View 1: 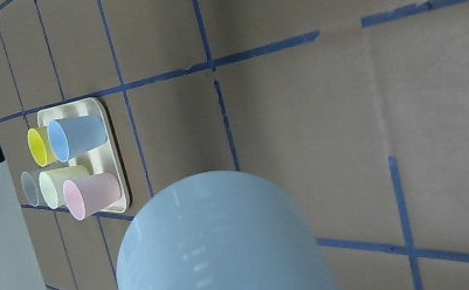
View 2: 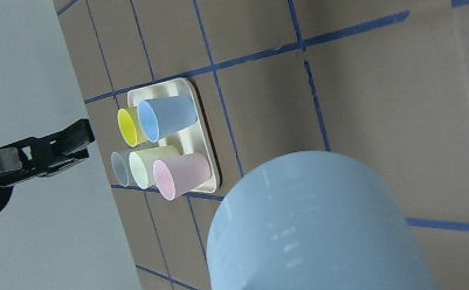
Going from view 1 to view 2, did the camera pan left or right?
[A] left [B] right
A
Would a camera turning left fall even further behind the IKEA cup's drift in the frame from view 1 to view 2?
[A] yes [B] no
A
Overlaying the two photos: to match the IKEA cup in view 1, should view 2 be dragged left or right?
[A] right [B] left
B
